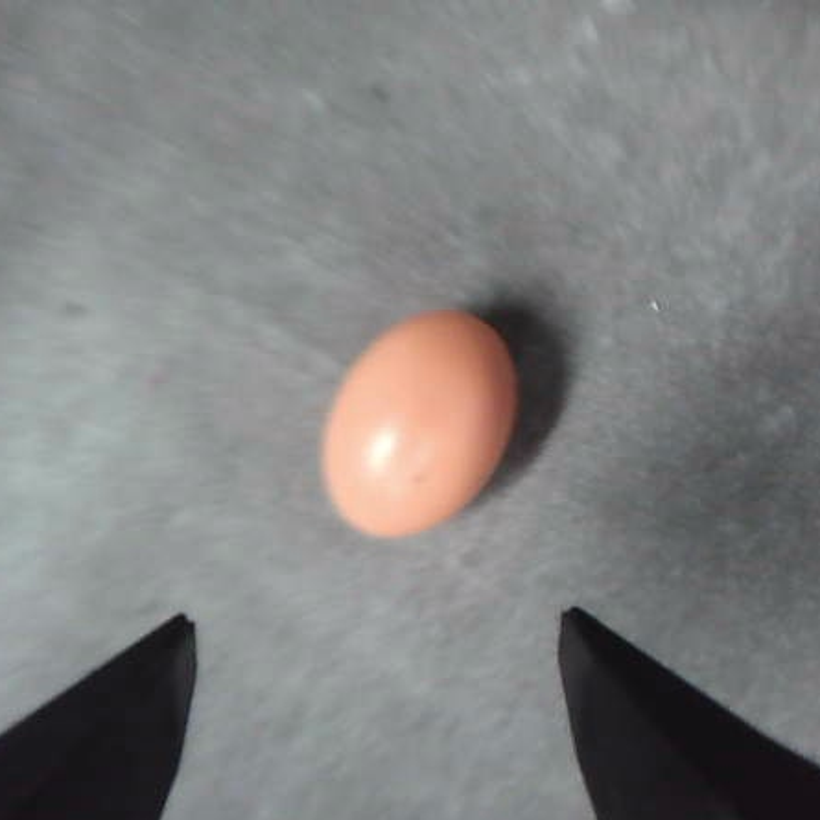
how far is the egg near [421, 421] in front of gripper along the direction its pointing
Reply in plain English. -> The approach depth from the fingertips to the egg near [421, 421] is about 7.5 centimetres.
